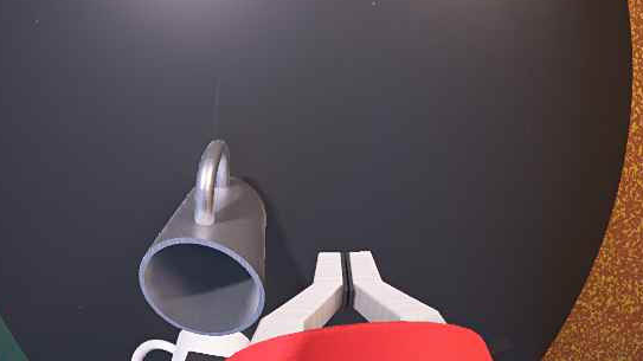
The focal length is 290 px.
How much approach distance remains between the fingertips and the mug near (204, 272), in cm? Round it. 5 cm
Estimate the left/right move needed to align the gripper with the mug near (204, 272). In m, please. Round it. left 0.09 m
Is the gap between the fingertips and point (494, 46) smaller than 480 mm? yep
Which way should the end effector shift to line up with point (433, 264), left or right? right
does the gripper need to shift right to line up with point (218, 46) nope
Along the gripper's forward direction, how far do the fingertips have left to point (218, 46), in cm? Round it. 11 cm
